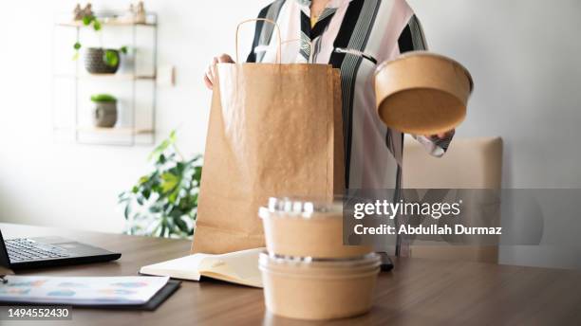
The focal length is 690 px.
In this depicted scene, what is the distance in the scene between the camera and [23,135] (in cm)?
383

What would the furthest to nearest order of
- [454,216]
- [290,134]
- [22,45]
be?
[22,45] > [454,216] > [290,134]

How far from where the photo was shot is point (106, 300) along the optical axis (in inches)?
31.4

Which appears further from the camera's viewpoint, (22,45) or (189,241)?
(22,45)

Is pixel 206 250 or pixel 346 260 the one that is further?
pixel 206 250

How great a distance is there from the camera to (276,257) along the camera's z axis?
776 mm

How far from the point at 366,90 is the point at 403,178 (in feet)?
2.85

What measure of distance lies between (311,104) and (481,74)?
1607 mm

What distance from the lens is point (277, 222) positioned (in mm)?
761

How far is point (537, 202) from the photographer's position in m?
2.46

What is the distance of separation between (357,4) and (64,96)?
2.58 meters

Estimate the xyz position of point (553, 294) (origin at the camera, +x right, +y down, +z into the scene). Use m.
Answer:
(0.37, 0.18, 0.96)

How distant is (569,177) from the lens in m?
2.39

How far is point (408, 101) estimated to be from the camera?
2.79 ft

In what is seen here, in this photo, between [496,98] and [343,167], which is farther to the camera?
[496,98]

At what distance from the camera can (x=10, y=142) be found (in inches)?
153

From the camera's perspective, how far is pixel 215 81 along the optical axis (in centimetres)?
113

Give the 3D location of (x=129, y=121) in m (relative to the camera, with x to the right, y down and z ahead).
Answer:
(-0.83, -0.21, 3.53)

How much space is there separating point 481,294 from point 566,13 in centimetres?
172

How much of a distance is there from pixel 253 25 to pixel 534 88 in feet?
4.09

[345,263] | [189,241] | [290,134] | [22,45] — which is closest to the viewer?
[345,263]

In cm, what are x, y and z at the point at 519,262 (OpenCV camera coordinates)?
(84, 36, 250)

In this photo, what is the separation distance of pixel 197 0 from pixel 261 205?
2394 mm
